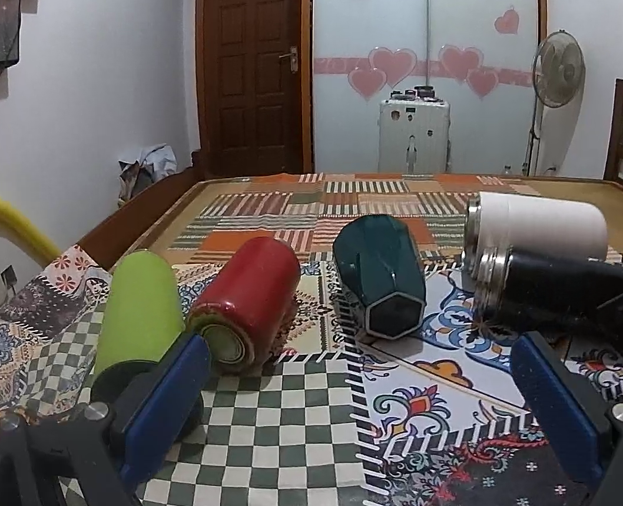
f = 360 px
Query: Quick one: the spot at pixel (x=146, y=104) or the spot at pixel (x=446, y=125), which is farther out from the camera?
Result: the spot at pixel (x=146, y=104)
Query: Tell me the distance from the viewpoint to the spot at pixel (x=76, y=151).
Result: 1.36 meters
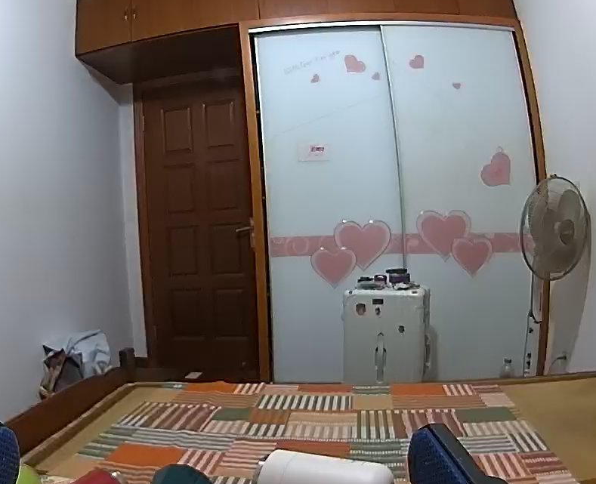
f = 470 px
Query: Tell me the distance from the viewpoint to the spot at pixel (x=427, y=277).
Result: 2.32 meters
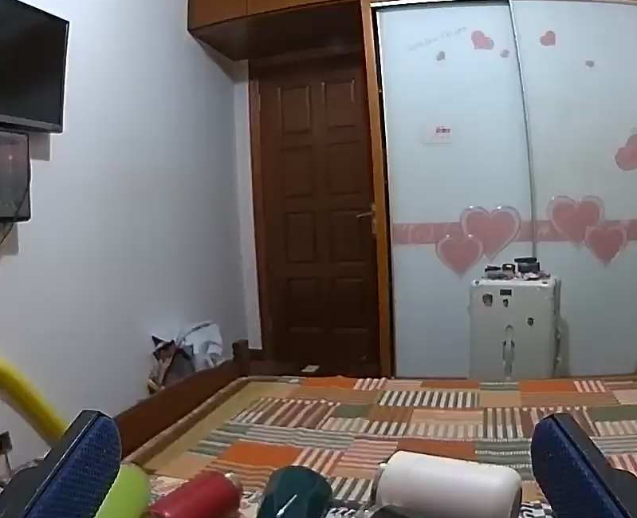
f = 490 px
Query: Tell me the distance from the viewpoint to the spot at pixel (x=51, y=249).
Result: 1.60 meters
